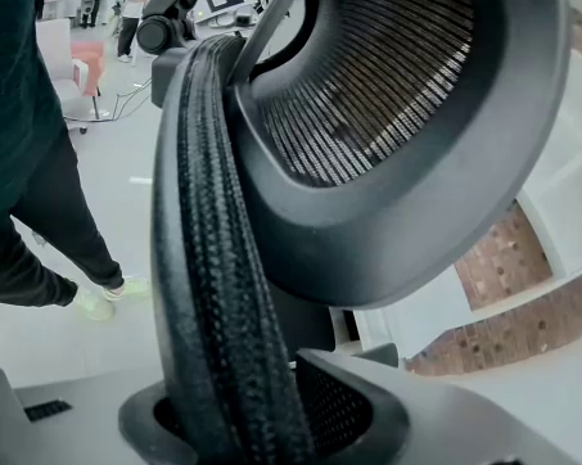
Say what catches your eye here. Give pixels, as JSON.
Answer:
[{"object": "headrest", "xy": [396, 86]}]

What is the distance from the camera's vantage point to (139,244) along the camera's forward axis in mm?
873

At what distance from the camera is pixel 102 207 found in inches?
33.72

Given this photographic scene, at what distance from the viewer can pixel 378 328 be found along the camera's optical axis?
1.808 feet

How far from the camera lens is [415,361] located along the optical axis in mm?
933

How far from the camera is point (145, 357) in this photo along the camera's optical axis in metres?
0.668

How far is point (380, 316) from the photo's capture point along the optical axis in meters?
0.555

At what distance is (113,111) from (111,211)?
113.0cm

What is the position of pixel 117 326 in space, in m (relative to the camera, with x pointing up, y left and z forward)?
(-0.455, 0.864, 0.669)

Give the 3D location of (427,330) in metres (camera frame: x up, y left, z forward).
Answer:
(-0.331, -0.493, 0.565)

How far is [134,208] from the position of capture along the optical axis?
945mm

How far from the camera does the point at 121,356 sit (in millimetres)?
611
